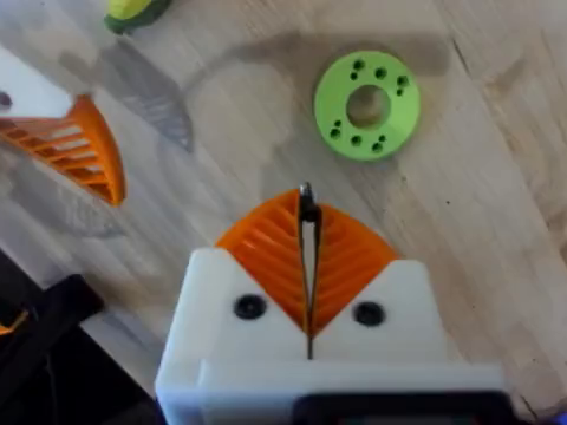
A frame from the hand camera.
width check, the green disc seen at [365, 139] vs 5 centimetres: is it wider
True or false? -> True.
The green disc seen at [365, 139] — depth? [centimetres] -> The green disc seen at [365, 139] sits about 36.6 centimetres away.
